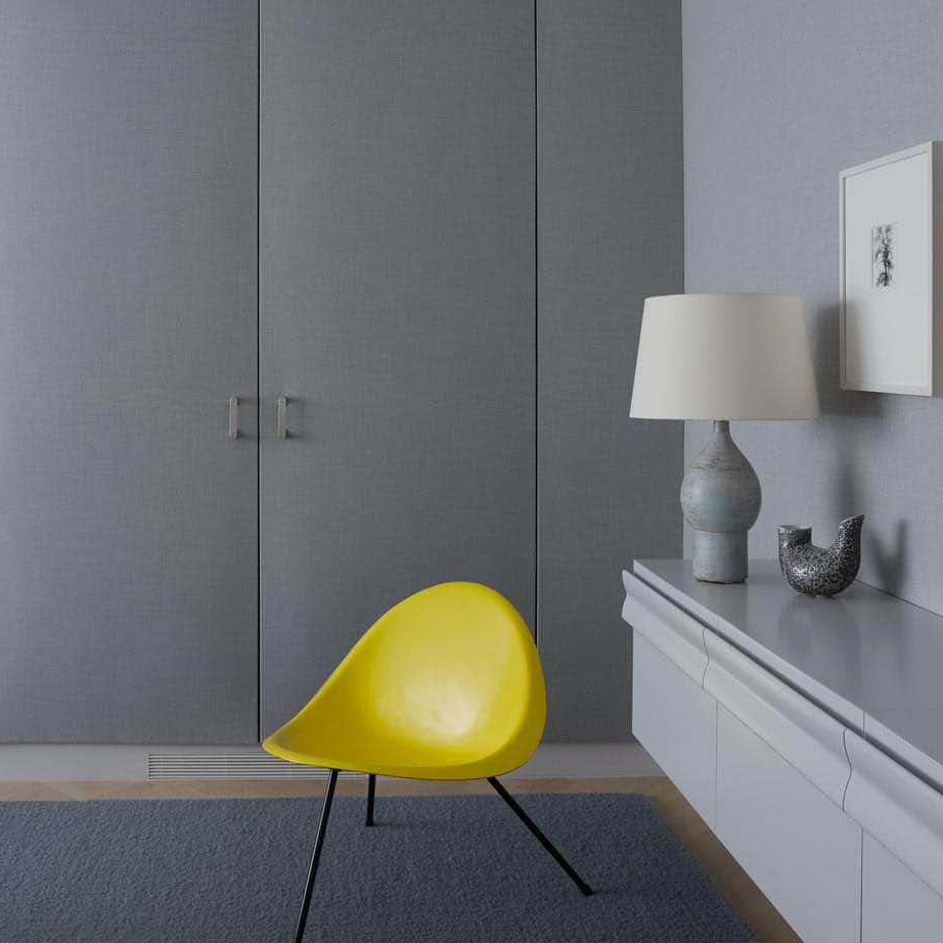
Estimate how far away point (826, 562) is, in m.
2.299
